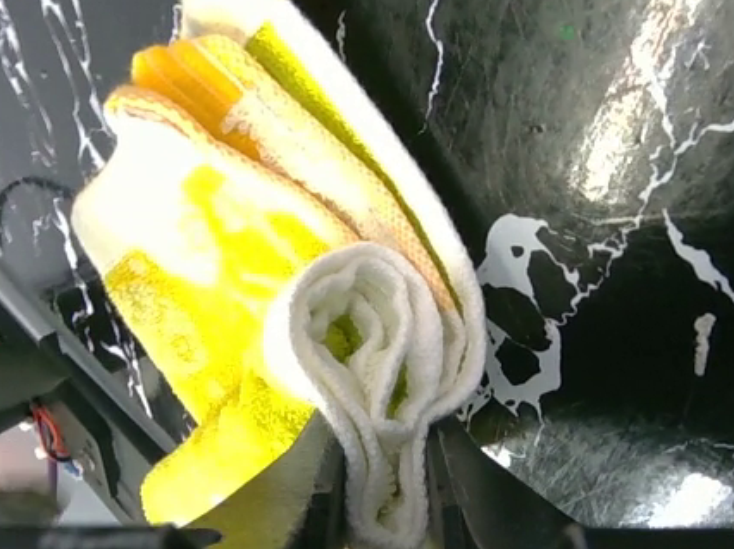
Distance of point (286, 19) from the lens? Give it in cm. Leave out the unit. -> 12.4
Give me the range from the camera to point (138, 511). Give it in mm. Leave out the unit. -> 387
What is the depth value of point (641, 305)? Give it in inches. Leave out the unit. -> 4.2
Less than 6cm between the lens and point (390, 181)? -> No.
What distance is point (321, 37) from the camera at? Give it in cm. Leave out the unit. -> 12.4
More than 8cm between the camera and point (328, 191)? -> Yes.
